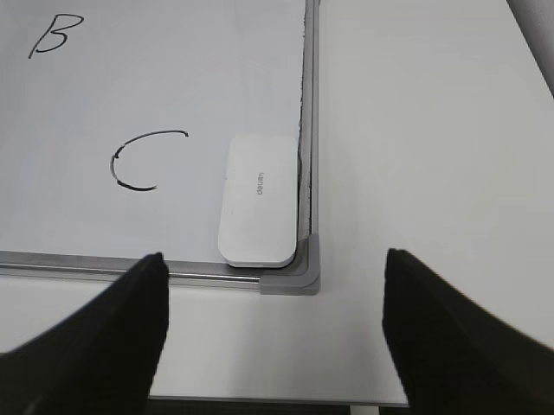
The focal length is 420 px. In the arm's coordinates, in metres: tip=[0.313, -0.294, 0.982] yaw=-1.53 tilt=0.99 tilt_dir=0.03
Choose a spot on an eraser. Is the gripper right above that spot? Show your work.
Eraser: at (257, 199)
Going straight down, the gripper lands at: (266, 388)
Gap right in the picture ≈ -0.007 m
Gap up in the picture ≈ 0.142 m
Picture right, in the arm's axes = (cos(yaw), sin(yaw)) = (cos(-1.53), sin(-1.53)) = (0.041, -0.999)
Picture up, in the arm's axes = (-sin(yaw), cos(yaw)) = (0.999, 0.041)
Move = gap right × picture right + gap up × picture up = -0.007 × (0.041, -0.999) + 0.142 × (0.999, 0.041) = (0.142, 0.013) m
Goal = tip + move = (0.313, -0.294) + (0.142, 0.013) = (0.455, -0.281) m
Distance to move = √(0.142² + 0.013²) = 0.143 m
Lined up (within 0.02 m)? 0.143 ≥ 0.02, so no
